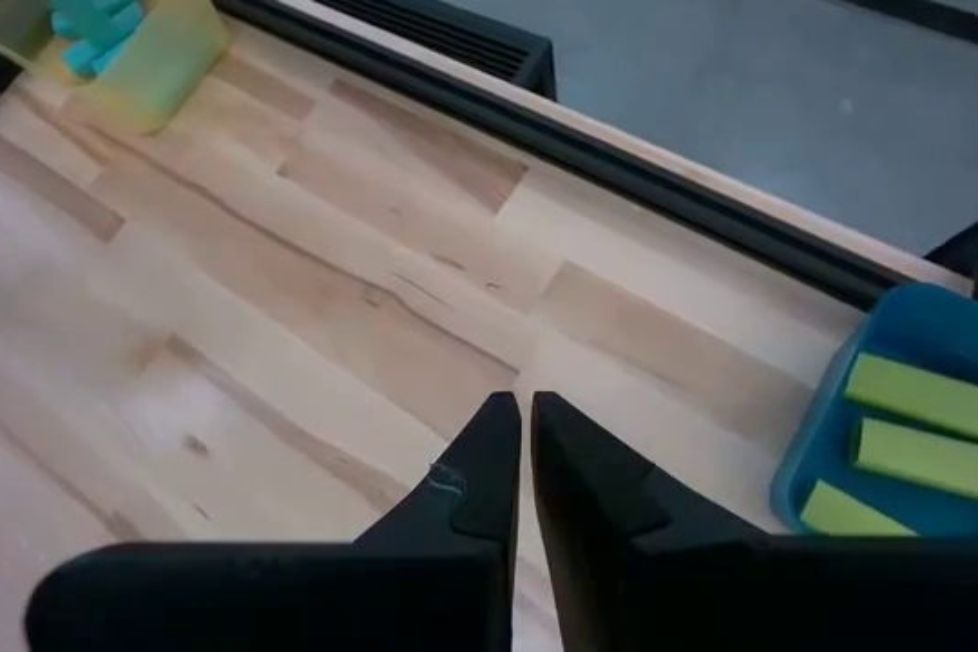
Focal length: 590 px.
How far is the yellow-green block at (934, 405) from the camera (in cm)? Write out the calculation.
Actual size ≈ 2.4 cm
Edge pixels: (930, 422), (943, 377)
Apparent size = √((943 − 930)² + (422 − 377)²) = 47 px
Distance from the camera = focal length × actual size / apparent size = 590 × 2.4 / 47 = 30.1 cm
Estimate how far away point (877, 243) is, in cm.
32.8
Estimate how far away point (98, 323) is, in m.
0.417
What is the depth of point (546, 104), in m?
0.401
